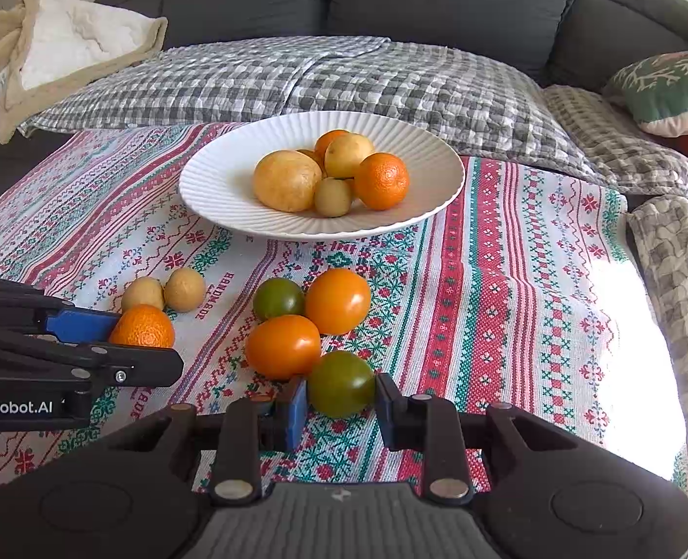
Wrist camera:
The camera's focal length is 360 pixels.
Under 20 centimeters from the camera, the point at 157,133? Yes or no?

no

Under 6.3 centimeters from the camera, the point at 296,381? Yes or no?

no

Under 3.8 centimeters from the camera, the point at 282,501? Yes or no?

no

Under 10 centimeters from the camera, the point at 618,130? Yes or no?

no

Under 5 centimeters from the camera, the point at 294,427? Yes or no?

no

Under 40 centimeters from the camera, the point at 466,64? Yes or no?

no

